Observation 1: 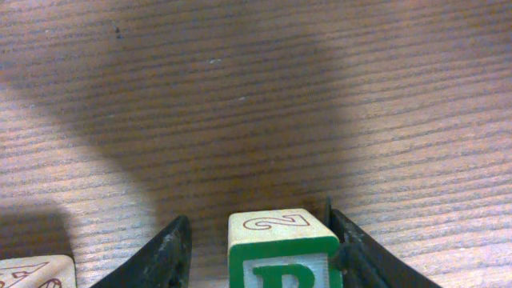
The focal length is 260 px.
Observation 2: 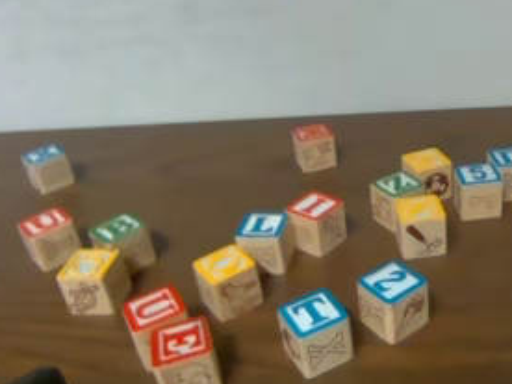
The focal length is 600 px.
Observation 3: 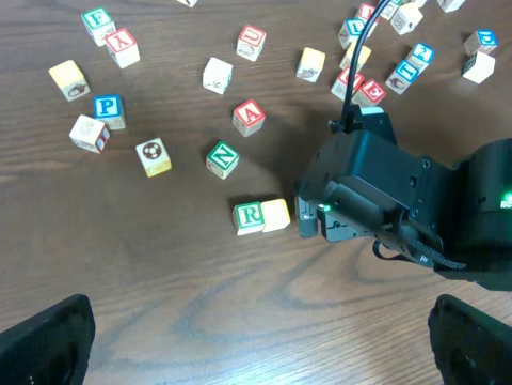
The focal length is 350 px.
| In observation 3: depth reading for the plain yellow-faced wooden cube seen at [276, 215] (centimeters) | 40 |
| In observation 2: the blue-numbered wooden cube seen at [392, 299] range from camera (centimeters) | 32 |
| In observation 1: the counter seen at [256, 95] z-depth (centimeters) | 10 |
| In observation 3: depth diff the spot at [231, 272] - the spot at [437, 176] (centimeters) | 16 |
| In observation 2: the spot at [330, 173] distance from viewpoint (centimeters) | 52 |
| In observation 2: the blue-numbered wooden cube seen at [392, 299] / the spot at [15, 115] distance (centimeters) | 53 |
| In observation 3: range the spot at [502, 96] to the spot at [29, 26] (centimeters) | 71 |
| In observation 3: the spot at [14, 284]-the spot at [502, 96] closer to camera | spot at [14, 284] |
